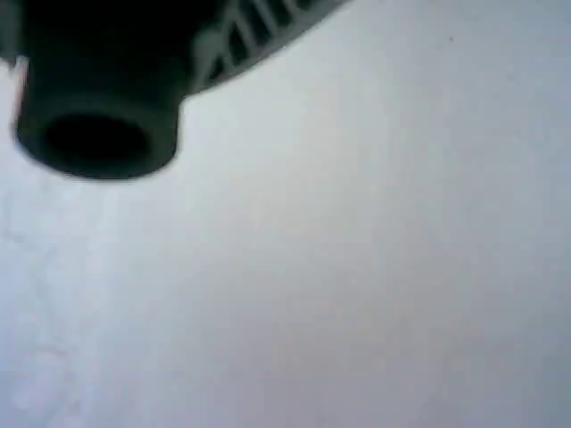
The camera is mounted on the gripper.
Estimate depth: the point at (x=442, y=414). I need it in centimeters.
I'd say 24.5 cm.
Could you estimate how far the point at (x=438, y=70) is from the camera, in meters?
The point at (x=438, y=70) sits about 0.236 m away.
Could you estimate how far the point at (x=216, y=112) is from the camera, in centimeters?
The depth is 23.8 cm.
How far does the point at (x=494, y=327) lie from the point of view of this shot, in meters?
I'd say 0.243 m.
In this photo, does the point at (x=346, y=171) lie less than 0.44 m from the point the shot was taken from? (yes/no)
yes
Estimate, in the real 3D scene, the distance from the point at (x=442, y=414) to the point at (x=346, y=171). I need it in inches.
I get 6.2 in.
